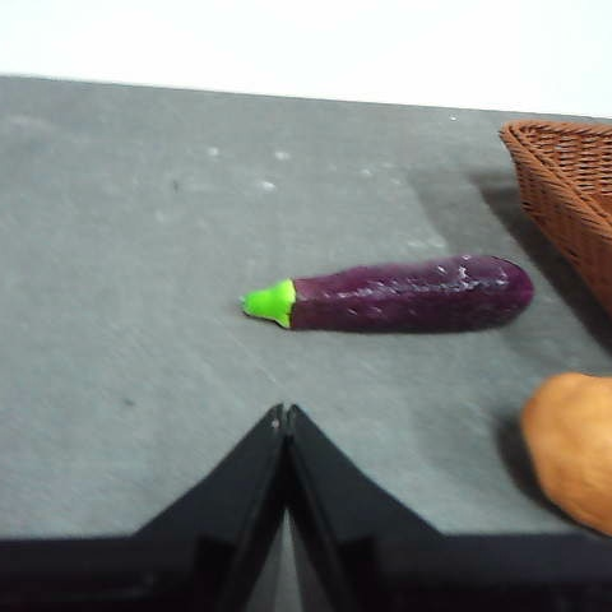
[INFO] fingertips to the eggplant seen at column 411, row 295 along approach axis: 19 cm.
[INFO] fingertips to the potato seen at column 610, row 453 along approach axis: 7 cm.
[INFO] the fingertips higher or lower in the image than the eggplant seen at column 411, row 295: Lower.
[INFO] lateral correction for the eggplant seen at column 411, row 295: Right.
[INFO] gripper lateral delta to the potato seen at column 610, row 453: Right: 12 cm.
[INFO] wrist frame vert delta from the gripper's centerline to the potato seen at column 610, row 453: Down: 6 cm.
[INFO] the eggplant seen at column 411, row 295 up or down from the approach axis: Down.
